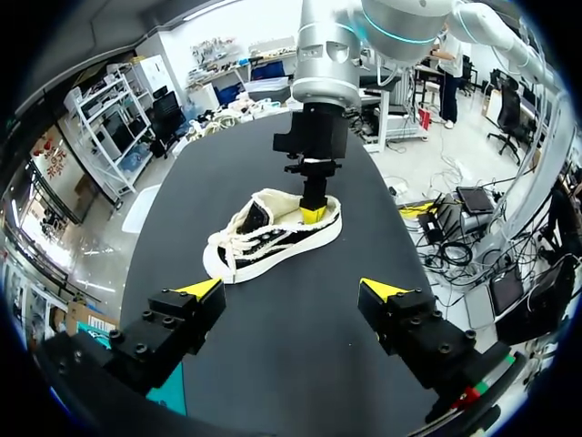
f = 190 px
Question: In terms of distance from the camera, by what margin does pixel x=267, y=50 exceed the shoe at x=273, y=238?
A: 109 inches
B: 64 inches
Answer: A

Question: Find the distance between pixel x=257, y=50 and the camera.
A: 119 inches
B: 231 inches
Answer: A

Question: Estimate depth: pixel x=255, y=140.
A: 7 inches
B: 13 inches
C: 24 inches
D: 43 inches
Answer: C

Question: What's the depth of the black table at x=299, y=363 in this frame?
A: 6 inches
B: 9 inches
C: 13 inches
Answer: B

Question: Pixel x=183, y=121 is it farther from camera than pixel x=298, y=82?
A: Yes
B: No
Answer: A

